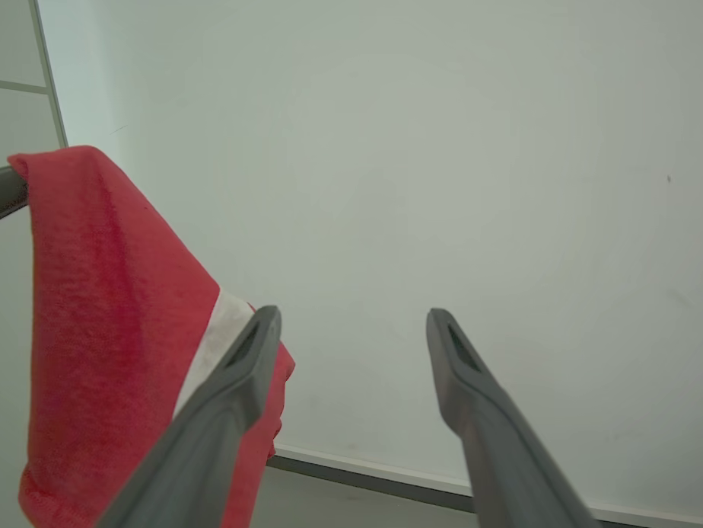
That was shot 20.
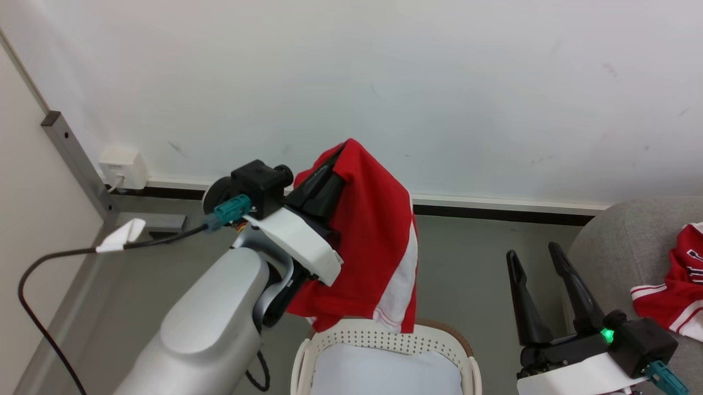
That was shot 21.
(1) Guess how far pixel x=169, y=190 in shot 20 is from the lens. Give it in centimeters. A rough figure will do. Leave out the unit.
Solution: 84
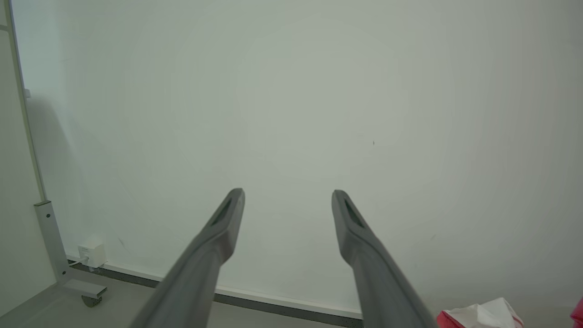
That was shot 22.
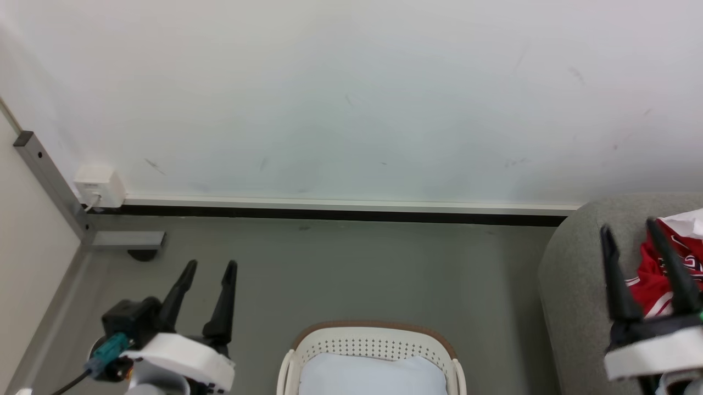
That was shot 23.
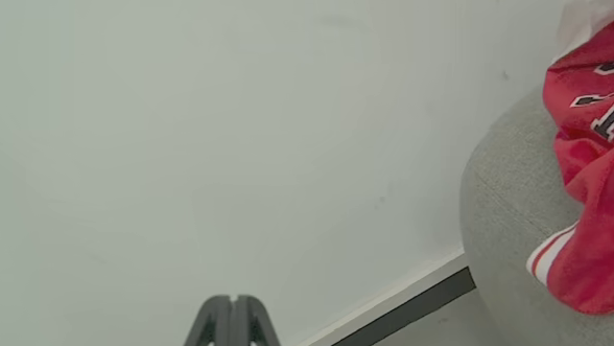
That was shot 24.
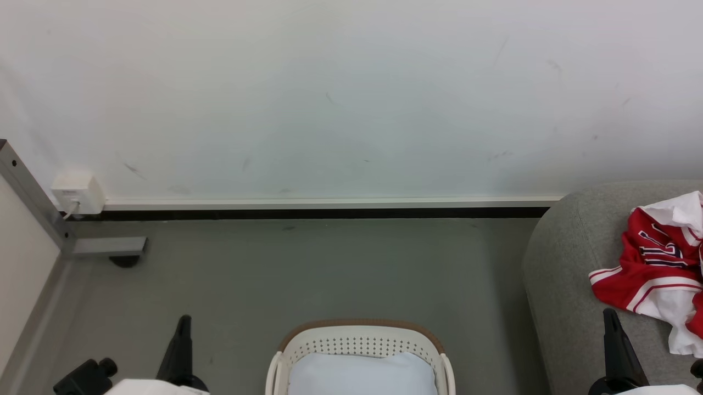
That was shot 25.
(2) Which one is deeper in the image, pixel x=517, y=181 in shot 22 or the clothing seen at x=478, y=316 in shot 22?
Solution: pixel x=517, y=181 in shot 22
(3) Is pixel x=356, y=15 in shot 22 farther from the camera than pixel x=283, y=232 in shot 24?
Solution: No.
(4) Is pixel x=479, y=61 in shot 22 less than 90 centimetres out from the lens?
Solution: Yes.
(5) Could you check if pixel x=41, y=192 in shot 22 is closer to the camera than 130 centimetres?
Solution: Yes.
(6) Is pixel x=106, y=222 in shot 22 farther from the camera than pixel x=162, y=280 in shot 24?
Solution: Yes.
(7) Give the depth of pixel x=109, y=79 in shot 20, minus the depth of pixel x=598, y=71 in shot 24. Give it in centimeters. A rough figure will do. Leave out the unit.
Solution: 53
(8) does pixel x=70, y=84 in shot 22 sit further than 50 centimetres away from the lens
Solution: Yes.
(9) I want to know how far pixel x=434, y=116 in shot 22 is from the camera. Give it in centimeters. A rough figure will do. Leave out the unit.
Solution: 51
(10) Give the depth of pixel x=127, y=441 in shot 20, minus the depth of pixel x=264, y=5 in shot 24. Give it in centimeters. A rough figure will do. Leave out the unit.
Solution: -43
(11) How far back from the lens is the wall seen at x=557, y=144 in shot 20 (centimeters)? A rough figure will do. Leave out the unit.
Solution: 51
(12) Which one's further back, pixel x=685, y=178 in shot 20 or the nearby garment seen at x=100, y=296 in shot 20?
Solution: pixel x=685, y=178 in shot 20
